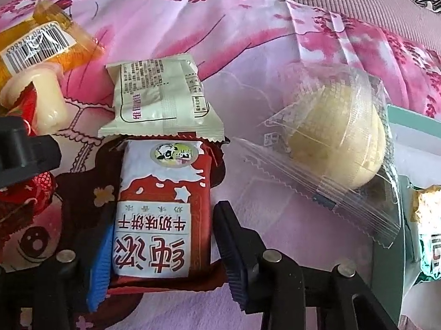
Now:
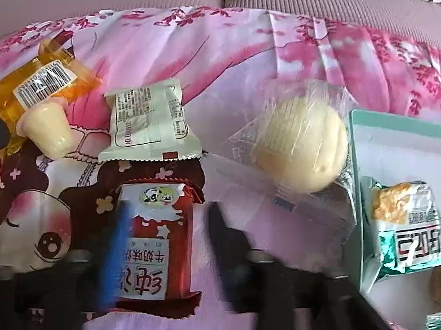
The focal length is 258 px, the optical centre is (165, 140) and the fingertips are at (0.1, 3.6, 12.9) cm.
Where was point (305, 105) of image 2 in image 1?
[352, 90]
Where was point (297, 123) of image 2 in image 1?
[347, 108]
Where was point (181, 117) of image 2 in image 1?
[201, 93]
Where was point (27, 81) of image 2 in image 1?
[18, 42]
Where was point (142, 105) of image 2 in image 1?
[153, 77]
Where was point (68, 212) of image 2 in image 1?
[59, 204]
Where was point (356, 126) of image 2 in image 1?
[389, 122]
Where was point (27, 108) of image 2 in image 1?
[15, 73]
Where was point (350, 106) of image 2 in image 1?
[385, 99]
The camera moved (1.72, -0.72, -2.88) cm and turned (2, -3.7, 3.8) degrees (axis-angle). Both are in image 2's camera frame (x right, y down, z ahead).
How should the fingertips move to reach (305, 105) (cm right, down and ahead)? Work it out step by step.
In image 1: (352, 90)
Lens distortion: too large to triangulate
Estimated depth ≈ 12.3 cm
Right of the camera ≈ 7.5 cm
Down from the camera ≈ -1.9 cm
Offset = (right, down, depth) − fingertips = (7.5, -1.9, 12.3) − (0.1, 3.6, 12.9) = (7.4, -5.5, -0.6) cm
Between the fingers? no
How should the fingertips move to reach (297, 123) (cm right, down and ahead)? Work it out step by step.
In image 1: (347, 108)
Lens distortion: too large to triangulate
Estimated depth ≈ 12.0 cm
Right of the camera ≈ 6.8 cm
Down from the camera ≈ -0.9 cm
Offset = (right, down, depth) − fingertips = (6.8, -0.9, 12.0) − (0.1, 3.6, 12.9) = (6.7, -4.5, -0.9) cm
Between the fingers? no
